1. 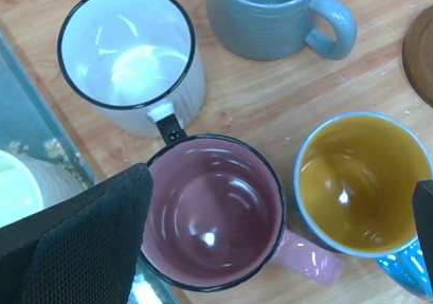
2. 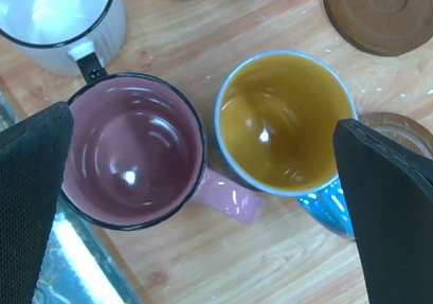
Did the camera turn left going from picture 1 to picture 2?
no

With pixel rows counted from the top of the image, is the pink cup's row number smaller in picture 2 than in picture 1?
yes

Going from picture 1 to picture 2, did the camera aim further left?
no

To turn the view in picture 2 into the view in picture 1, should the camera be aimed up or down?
up

